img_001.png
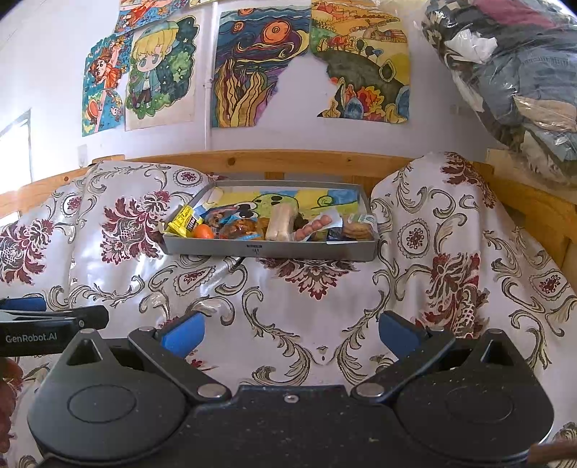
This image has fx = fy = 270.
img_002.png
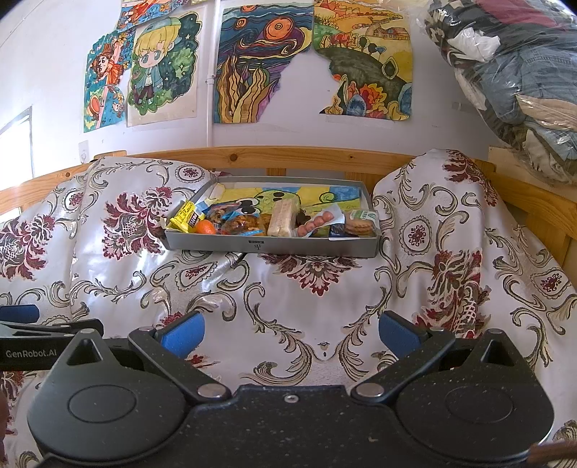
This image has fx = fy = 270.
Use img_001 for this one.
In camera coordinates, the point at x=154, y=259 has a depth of 43.1 cm.
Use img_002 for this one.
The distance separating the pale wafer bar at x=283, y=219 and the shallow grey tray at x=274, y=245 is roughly 5.3 cm.
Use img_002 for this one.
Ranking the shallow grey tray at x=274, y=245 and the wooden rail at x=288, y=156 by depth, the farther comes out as the wooden rail.
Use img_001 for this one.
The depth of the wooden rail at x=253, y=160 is 62.6 cm.
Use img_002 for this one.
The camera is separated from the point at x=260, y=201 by 57.1 cm.
